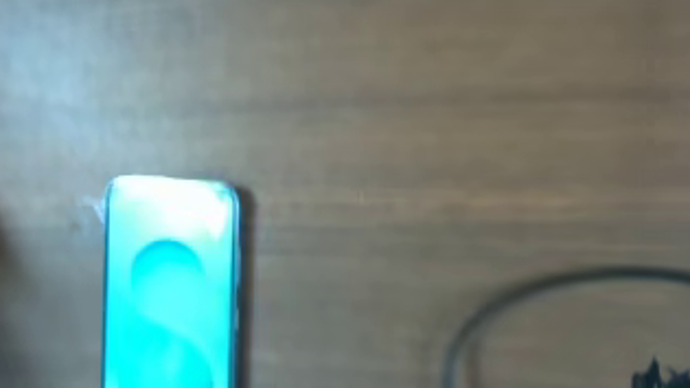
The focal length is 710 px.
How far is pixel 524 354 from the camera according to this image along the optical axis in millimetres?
312

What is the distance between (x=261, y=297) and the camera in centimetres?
33.7

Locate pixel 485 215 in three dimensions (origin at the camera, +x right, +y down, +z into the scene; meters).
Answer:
(0.061, 0.009, 0.313)

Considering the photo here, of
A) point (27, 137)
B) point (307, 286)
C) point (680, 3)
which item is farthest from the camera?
point (27, 137)

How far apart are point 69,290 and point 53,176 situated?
58mm

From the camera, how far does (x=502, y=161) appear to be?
311 millimetres

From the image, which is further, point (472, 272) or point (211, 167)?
point (211, 167)

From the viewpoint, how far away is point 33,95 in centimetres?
36.1

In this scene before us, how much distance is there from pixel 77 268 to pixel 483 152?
0.680 feet

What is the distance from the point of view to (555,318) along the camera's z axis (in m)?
0.308

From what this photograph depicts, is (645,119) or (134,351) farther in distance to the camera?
(134,351)

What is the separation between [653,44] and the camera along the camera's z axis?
0.295 m

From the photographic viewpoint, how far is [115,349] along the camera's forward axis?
0.349 metres

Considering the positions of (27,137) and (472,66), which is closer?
(472,66)

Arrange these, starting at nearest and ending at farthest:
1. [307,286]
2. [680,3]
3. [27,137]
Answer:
[680,3]
[307,286]
[27,137]

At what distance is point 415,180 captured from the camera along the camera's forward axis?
319 mm

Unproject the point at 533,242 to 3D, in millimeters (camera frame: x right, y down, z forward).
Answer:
(81, 20, 309)

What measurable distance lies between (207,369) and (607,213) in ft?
0.637

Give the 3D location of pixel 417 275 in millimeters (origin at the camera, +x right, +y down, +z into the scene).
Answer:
(32, 36, 321)

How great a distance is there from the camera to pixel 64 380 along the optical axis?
362mm

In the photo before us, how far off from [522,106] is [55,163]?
231 millimetres

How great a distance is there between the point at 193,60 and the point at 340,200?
0.325 feet

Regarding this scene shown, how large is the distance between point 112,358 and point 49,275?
55 mm
